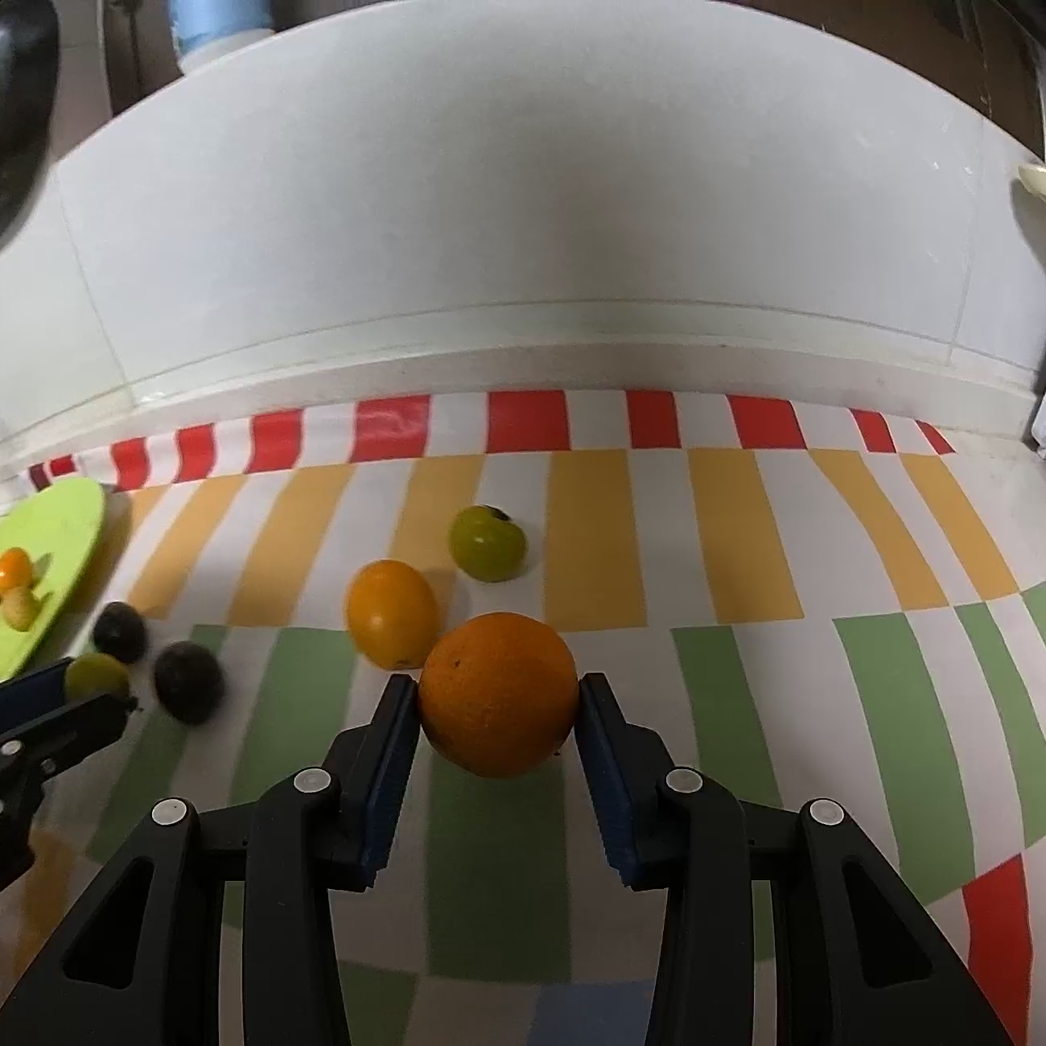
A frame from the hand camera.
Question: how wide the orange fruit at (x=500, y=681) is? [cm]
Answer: I'd say 3.6 centimetres.

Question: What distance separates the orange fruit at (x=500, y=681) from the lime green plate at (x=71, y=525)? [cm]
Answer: Approximately 32.2 centimetres.

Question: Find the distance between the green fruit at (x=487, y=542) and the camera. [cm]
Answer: I'd say 17.6 centimetres.

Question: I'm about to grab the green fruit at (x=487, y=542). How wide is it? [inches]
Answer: That'd be about 1.1 inches.

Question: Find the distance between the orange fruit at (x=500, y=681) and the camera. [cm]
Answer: It's 10.3 centimetres away.

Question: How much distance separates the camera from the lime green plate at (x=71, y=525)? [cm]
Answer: The depth is 24.2 centimetres.

